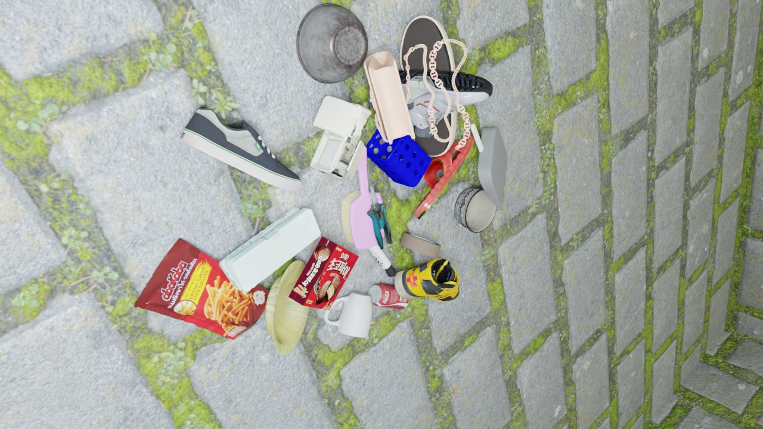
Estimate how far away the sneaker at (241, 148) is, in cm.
95.3
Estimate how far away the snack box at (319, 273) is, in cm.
111.5
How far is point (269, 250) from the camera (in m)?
0.986
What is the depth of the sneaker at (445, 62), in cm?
117.9
